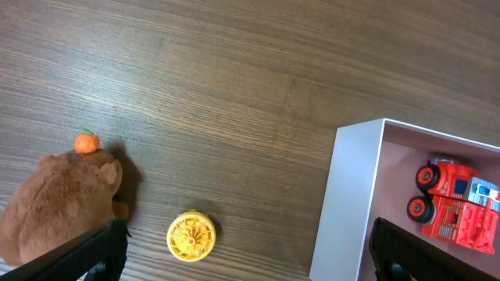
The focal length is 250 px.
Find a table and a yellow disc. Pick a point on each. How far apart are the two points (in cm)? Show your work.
Table: pixel (235, 93), depth ≈ 31.2 cm
Yellow disc: pixel (191, 236), depth ≈ 26.7 cm
Difference in the image plane ≈ 16.5 cm
Depth difference = 31.2 - 26.7 = 4.5 cm
Total distance = √(difference in the image plane² + depth difference²) = √(16.5² + 4.5²) = 17.1 cm
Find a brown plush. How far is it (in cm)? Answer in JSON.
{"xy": [54, 207], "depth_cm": 20.0}
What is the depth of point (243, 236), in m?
0.30
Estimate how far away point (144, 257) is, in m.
0.28
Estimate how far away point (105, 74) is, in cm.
29.1
